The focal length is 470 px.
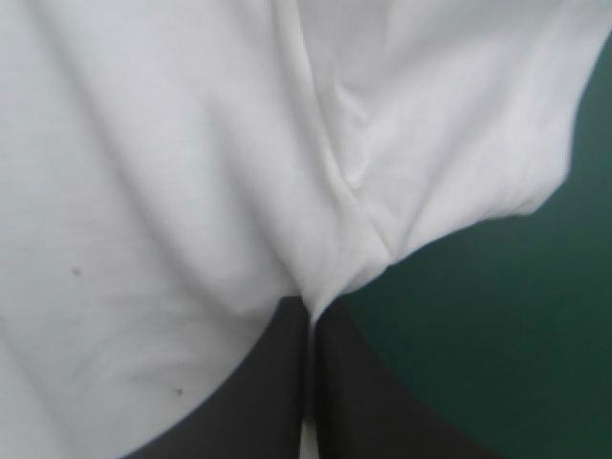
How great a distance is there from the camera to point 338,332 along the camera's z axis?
3.85 inches

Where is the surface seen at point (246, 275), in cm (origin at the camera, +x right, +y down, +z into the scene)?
(-1.7, 2.0, 13.8)

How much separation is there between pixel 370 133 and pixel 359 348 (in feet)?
0.198

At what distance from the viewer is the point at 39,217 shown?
0.456 ft

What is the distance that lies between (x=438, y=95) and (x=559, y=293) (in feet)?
0.268

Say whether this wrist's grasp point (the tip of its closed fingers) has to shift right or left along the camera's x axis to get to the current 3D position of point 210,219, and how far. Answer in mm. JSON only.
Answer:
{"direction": "left", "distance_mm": 28}

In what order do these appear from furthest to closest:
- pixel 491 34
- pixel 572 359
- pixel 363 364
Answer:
pixel 572 359, pixel 491 34, pixel 363 364

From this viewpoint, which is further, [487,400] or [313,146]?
[487,400]

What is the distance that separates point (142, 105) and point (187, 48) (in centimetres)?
2.0

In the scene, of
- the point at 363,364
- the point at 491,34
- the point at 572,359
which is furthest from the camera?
the point at 572,359

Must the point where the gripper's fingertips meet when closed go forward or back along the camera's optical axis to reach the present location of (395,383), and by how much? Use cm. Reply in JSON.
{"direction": "back", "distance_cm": 4.2}

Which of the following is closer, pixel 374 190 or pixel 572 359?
pixel 374 190

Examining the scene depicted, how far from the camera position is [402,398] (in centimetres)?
7.6

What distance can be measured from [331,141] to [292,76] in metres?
0.020

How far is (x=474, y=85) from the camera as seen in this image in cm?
13.0

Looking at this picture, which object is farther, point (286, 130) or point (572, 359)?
point (572, 359)

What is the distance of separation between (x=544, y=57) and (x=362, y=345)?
98mm

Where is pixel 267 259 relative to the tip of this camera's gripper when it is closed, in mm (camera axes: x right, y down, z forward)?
(-12, -17, 15)

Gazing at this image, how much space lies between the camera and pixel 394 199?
132mm

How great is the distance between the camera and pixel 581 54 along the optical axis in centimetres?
13.6

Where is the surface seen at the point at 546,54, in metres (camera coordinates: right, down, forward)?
(0.068, -0.043, 0.133)

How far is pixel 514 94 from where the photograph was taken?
0.439 ft

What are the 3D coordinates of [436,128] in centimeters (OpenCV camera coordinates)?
(3.6, -2.2, 13.1)

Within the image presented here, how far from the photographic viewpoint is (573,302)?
15.9 cm

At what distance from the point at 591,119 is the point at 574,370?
0.087 metres

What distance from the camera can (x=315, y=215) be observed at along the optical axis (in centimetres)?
13.0

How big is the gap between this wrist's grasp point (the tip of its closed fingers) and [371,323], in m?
0.044
